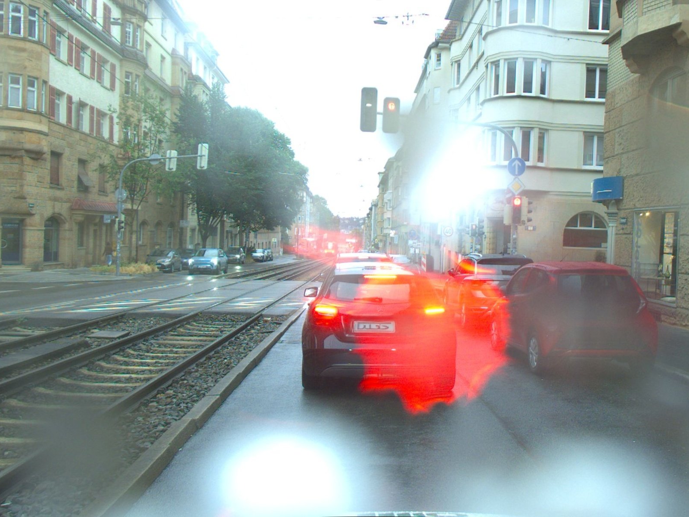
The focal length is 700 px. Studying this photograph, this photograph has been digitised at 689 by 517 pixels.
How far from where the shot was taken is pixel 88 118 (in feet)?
139

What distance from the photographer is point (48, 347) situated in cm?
1049

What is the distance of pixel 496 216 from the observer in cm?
3437

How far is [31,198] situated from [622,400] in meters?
33.5

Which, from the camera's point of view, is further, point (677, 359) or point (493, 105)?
point (493, 105)

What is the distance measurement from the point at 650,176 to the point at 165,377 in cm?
1229

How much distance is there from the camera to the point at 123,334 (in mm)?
12892

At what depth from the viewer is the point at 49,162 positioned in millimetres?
37080

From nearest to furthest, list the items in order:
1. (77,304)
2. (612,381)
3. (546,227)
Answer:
(612,381) → (77,304) → (546,227)

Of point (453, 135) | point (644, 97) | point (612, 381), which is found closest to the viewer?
point (612, 381)

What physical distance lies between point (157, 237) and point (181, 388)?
52.6m

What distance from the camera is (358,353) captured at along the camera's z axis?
24.8ft

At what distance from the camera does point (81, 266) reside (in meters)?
42.1

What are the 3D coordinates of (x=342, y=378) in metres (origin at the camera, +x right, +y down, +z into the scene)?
(-0.02, 1.28, 7.80)

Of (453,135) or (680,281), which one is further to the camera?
(453,135)

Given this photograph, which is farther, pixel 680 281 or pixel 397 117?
pixel 397 117

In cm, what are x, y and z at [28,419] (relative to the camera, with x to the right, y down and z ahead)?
(-313, 152, 705)

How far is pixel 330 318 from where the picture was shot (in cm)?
762

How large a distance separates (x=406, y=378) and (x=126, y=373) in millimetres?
3994

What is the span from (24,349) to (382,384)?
6565 mm

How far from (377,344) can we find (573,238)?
3307cm

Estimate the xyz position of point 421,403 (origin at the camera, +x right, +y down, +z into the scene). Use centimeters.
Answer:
(82, 148, 742)

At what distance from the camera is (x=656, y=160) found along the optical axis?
52.2 feet
